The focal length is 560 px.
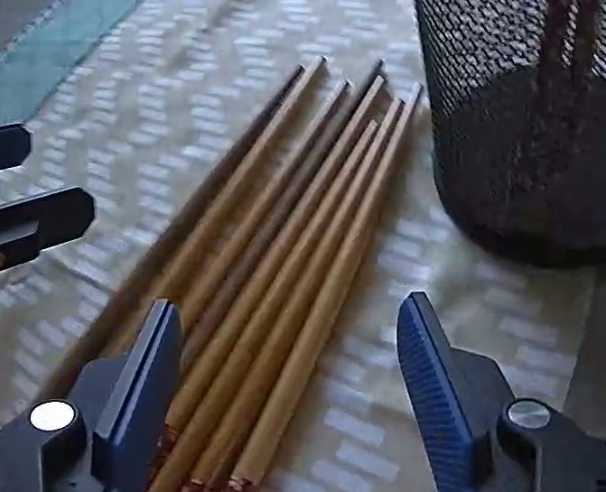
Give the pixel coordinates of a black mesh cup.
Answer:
(553, 93)

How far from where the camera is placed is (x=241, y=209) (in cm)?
19.1

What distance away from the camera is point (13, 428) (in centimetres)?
7.4

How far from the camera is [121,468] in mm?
77

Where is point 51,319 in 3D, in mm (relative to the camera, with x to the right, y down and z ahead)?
(-90, 28, 185)

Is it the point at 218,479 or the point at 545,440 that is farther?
the point at 218,479

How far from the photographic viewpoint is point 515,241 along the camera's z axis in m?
0.15

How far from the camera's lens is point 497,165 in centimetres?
13.1

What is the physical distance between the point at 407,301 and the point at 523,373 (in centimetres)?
4.2

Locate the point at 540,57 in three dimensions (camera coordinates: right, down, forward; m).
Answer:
(0.047, -0.035, 0.096)

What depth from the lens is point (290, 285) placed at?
0.540 feet

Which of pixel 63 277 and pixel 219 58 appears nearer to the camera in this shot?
pixel 63 277

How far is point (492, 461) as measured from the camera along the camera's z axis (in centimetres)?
7.7

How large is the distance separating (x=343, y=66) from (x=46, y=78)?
0.18 metres

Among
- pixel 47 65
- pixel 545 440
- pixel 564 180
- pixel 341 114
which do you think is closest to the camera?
pixel 545 440

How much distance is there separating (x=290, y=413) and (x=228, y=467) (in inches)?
0.86

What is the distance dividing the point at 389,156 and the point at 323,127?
0.03m

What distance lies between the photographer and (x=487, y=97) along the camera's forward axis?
0.11m
